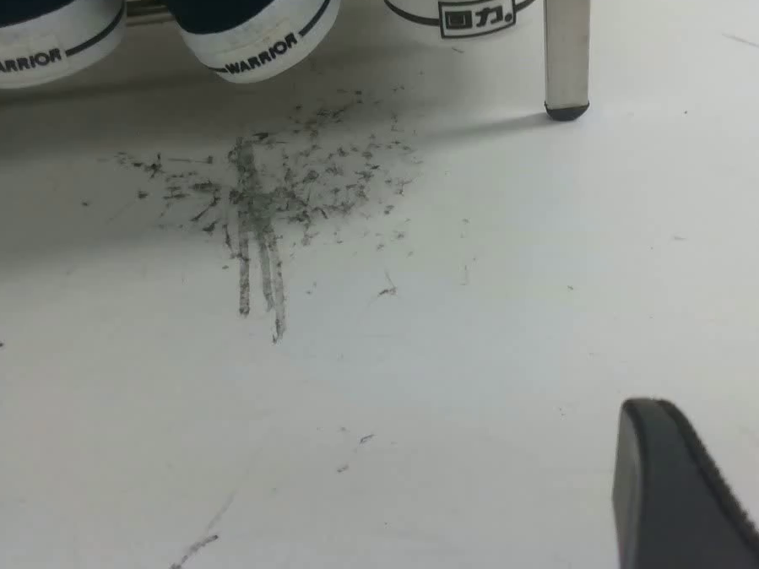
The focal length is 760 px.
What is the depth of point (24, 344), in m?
0.316
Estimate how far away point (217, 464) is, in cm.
26.3
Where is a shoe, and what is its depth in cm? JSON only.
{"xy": [255, 8], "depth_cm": 29.3}
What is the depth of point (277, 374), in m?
0.288
